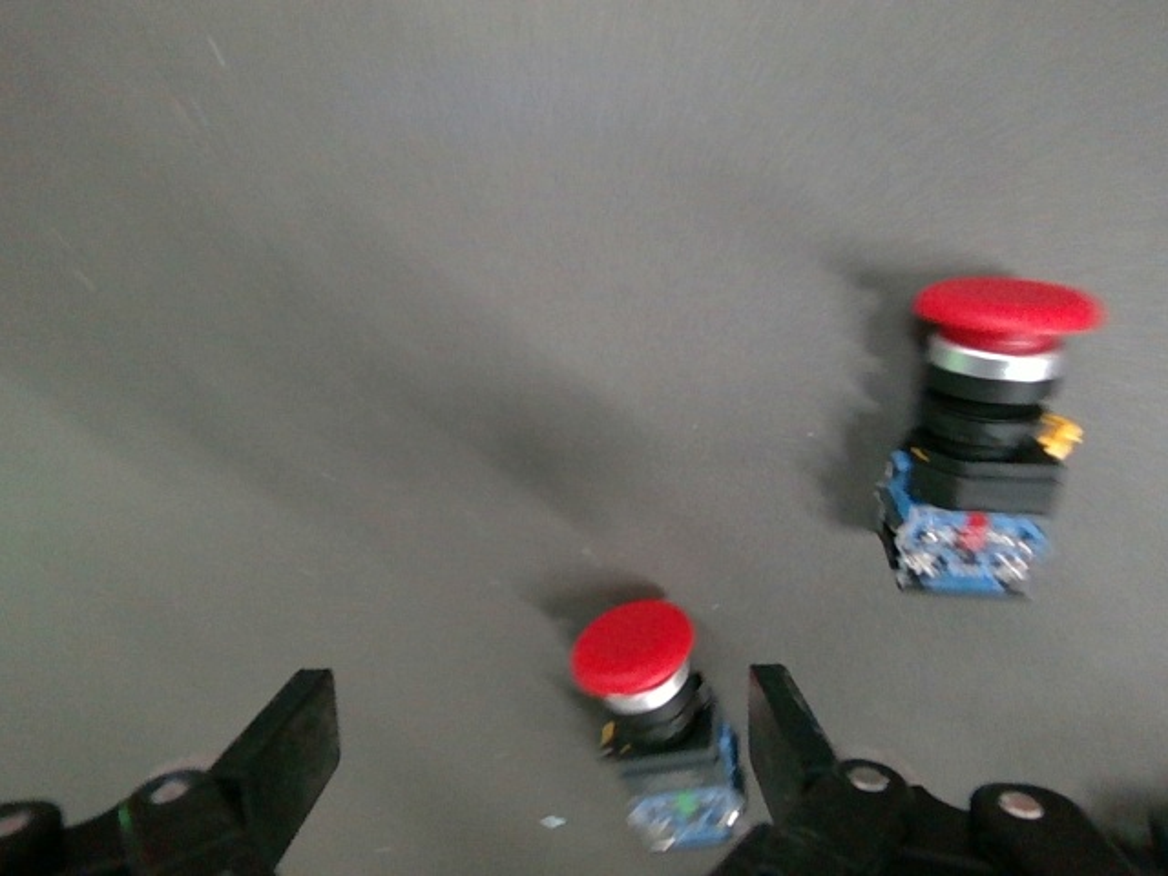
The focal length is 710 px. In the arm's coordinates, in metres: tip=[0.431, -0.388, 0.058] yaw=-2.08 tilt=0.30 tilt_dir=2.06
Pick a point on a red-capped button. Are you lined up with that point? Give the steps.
Red-capped button: pixel (639, 643)
Where the gripper would land: (592, 567)
Offset right in the image ≈ 0.018 m
Offset up in the image ≈ -0.011 m
Image right, in the arm's axes = (cos(yaw), sin(yaw)) = (cos(-2.08), sin(-2.08)) = (-0.487, -0.873)
Image up, in the arm's axes = (-sin(yaw), cos(yaw)) = (0.873, -0.487)
Move = offset right × image right + offset up × image up = 0.018 × (-0.487, -0.873) + (-0.011) × (0.873, -0.487) = (-0.018, -0.010) m
Goal = tip + move = (0.431, -0.388) + (-0.018, -0.010) = (0.413, -0.398) m
Length of the move = √((-0.018)² + (-0.010)²) = 0.021 m
Lined up (within 0.02 m)? 0.021 ≥ 0.02, so no
